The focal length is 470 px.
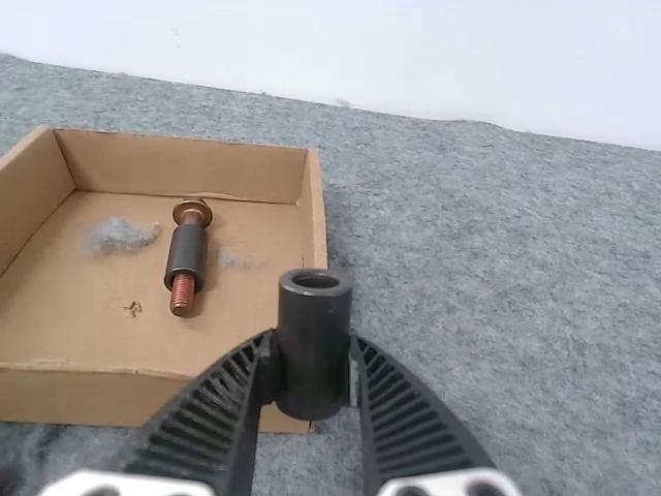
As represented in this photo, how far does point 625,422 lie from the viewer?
0.240m

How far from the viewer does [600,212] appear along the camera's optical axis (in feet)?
1.255

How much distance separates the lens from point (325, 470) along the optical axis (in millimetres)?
206

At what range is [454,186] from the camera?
0.394 metres

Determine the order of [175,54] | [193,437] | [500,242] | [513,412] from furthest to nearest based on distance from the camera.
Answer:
[175,54]
[500,242]
[513,412]
[193,437]

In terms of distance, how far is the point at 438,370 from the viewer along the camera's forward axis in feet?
0.841

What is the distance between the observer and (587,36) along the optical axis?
0.437 meters

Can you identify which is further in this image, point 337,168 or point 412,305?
point 337,168

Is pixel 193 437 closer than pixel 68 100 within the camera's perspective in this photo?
Yes

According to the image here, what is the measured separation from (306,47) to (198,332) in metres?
0.329

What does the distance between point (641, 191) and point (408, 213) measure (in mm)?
216

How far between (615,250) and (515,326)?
12.7cm

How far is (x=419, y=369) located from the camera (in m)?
0.256

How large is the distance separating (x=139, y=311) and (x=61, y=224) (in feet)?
0.328

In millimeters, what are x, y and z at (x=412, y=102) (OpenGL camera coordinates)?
(93, 153, -503)

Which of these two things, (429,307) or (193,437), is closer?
(193,437)

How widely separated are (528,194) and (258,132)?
24.5cm

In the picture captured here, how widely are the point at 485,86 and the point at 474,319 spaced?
11.71 inches

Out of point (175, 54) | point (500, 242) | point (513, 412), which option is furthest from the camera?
point (175, 54)

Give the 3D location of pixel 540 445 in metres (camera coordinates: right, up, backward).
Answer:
(0.105, -0.099, -0.230)

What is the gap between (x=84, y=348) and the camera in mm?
245

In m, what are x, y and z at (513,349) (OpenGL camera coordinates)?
(0.108, -0.061, -0.269)

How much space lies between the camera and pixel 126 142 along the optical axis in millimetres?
312
